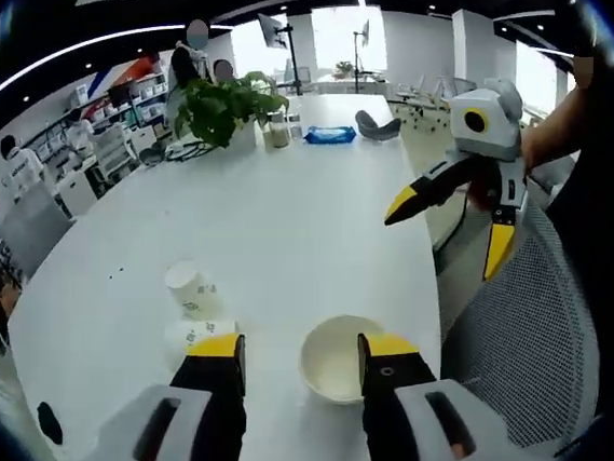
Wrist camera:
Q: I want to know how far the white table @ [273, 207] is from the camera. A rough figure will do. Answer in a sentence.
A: Looking through the camera, the white table @ [273, 207] is about 49 cm away.
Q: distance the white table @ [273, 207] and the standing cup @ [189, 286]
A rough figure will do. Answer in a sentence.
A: The distance from the white table @ [273, 207] to the standing cup @ [189, 286] is 28 cm.
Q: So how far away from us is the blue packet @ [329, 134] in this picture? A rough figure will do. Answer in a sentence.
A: Seen from the camera, the blue packet @ [329, 134] lies at a depth of 74 cm.
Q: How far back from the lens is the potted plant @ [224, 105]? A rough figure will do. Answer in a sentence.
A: The distance from the camera to the potted plant @ [224, 105] comes out to 58 cm.
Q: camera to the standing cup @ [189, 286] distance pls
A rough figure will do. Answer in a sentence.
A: The depth of the standing cup @ [189, 286] is 25 cm.
